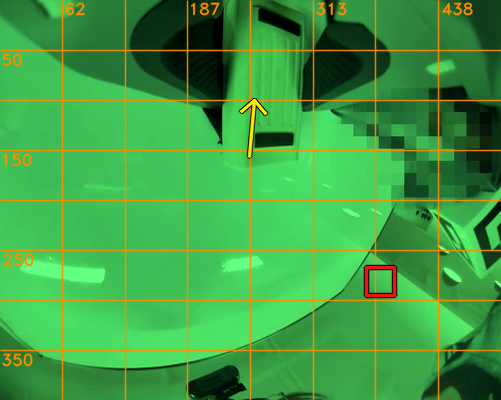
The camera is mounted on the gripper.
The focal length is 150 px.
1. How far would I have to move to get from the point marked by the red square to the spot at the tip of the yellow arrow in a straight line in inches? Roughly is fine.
I'd say 123 inches.
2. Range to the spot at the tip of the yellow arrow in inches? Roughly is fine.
Close to 3 inches.
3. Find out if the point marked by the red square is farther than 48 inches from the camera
yes
